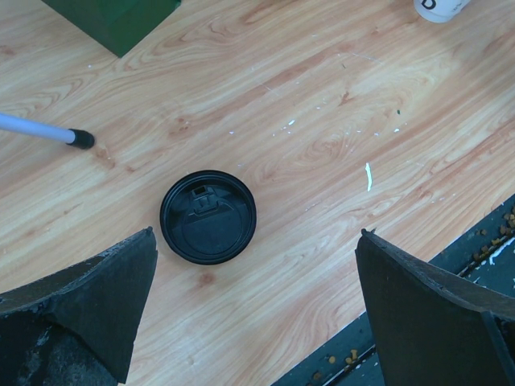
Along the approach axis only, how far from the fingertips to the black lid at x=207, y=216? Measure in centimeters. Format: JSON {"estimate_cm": 12.0}
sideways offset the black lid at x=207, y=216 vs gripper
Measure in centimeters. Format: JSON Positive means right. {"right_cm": -5.1}
